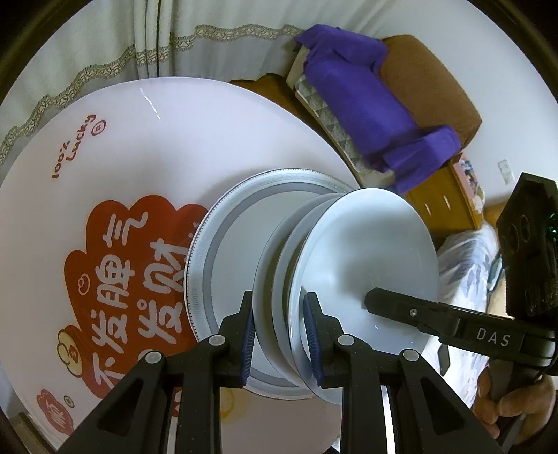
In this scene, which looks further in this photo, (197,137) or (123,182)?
(197,137)

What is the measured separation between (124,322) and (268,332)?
0.13 meters

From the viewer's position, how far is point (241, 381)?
0.07 m

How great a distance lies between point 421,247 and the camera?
0.442 ft

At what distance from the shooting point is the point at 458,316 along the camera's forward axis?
0.09m

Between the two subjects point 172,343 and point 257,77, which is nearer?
point 172,343

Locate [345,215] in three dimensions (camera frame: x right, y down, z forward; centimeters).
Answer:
(3.9, -1.7, 12.2)

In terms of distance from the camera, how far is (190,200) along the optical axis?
178 mm

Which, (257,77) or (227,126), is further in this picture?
(257,77)

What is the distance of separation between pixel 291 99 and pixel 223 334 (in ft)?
4.31

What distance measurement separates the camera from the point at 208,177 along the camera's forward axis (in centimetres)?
18.6

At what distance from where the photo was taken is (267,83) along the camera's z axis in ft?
3.38

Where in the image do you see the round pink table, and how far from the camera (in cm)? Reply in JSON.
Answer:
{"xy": [140, 157], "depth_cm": 16.6}

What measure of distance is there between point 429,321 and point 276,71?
138.0 cm

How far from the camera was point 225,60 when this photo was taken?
2.425 feet

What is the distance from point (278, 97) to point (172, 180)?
3.798ft

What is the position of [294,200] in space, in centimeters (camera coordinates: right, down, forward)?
(1.5, -4.0, 19.4)

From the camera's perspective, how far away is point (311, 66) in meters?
0.77
